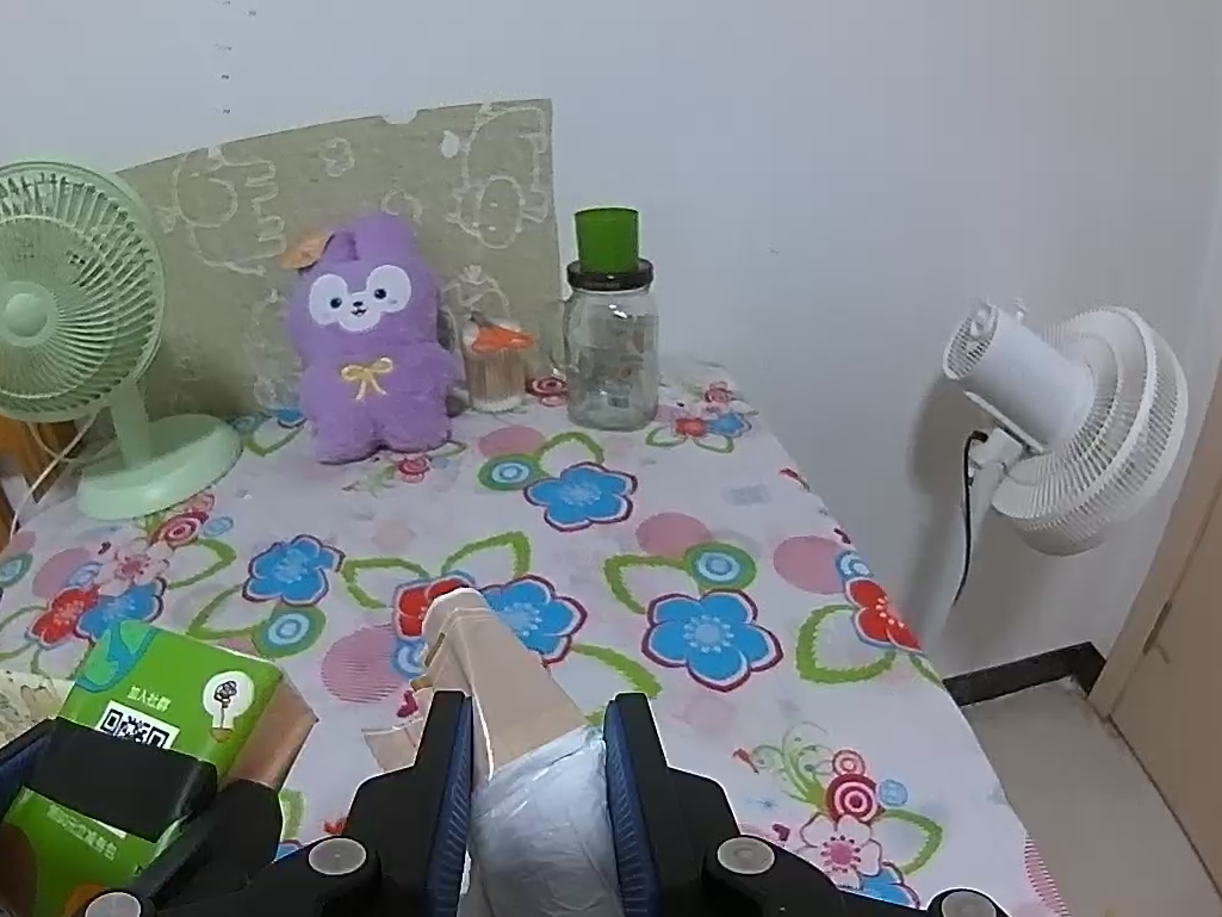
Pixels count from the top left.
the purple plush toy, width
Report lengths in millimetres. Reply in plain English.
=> My estimate is 127 mm.
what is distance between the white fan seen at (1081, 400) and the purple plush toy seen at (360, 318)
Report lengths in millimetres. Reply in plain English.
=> 724 mm
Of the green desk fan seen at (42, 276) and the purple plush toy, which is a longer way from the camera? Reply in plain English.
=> Looks like the purple plush toy.
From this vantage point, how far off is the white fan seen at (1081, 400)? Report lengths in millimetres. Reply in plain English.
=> The white fan seen at (1081, 400) sits about 604 mm away.
